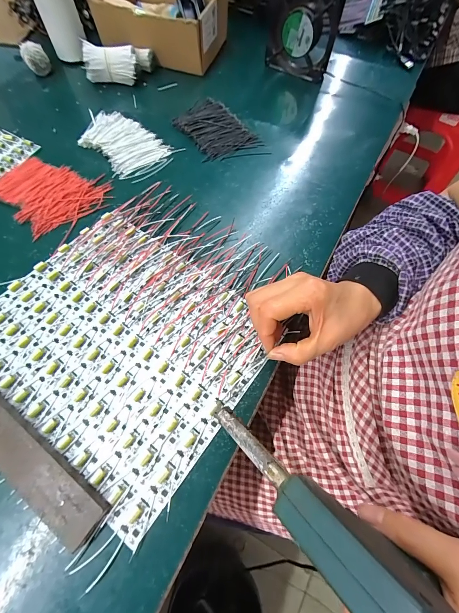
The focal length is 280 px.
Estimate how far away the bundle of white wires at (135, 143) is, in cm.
44.7
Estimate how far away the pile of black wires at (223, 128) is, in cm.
46.5
